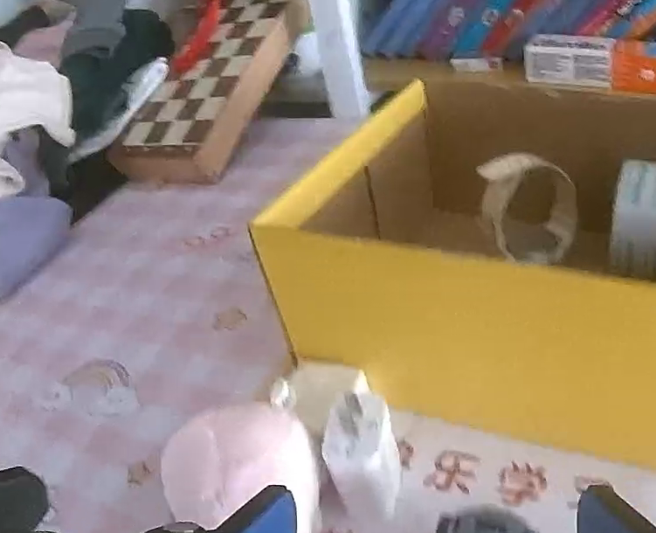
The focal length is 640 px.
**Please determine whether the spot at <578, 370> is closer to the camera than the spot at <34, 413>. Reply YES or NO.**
YES

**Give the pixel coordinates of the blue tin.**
I don't see the blue tin anywhere in the frame.

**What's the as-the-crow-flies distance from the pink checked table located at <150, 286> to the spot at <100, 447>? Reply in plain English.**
174 millimetres

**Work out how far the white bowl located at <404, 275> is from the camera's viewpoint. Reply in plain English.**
I can't find the white bowl in this picture.

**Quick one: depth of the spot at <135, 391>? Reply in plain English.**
Maybe 439 millimetres.

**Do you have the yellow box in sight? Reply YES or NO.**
YES

